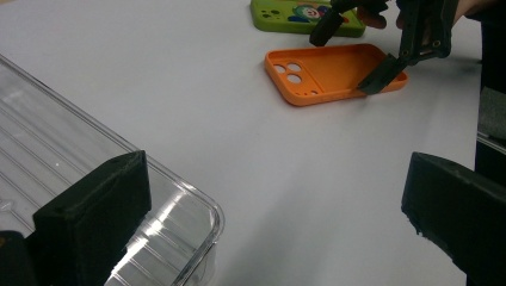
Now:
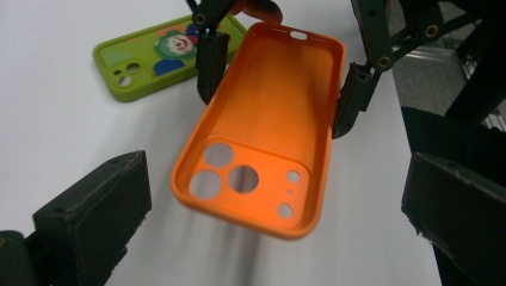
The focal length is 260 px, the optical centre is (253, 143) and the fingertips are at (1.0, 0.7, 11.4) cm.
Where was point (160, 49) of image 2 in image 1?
[296, 10]
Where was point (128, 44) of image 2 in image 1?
[276, 1]
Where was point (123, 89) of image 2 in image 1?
[263, 19]
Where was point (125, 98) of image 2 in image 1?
[262, 27]
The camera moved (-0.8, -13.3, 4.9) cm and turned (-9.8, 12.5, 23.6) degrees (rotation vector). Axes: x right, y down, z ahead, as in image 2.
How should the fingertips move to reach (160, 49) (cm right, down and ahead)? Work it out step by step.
In image 1: (296, 10)
Lens distortion: small
Corrected for the turn = (296, 10) rotated by (9.8, -12.5, -23.6) degrees = (168, -48)
Disparity in y = -48 - 49 = -97 px
Pixels from centre = -48 - 143 = -191 px
Depth = (focal length × move down - pixels from centre × move ahead) / disparity = (260 × (-13.3) - (-191) × 4.9) / (-97) = (-3458 - (-935.9)) / (-97) = -2522.1 / (-97) = 26.0 cm
Right of the camera = (x - centre x) × depth / focal length = (160 - 253) × 26.0 / 260 = -9.3 cm
Down from the camera = (y - centre y) × depth / focal length = (49 - 143) × 26.0 / 260 = -9.4 cm
From the fingertips = (right, down, depth) - fingertips = (-9.3, -9.4, 26.0) - (1.0, 0.7, 11.4) = (-10.3, -10.1, 14.6) cm
Between the fingers? no
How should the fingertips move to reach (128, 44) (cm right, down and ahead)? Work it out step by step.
In image 1: (276, 1)
Lens distortion: small
Corrected for the turn = (276, 1) rotated by (9.8, -12.5, -23.6) degrees = (141, -52)
Disparity in y = -52 - 44 = -96 px
Pixels from centre = -52 - 143 = -195 px
Depth = (focal length × move down - pixels from centre × move ahead) / disparity = (260 × (-13.3) - (-195) × 4.9) / (-96) = (-3458 - (-955.5)) / (-96) = -2502.5 / (-96) = 26.1 cm
Right of the camera = (x - centre x) × depth / focal length = (128 - 253) × 26.1 / 260 = -12.5 cm
Down from the camera = (y - centre y) × depth / focal length = (44 - 143) × 26.1 / 260 = -9.9 cm
From the fingertips = (right, down, depth) - fingertips = (-12.5, -9.9, 26.1) - (1.0, 0.7, 11.4) = (-13.5, -10.6, 14.7) cm
Between the fingers? no
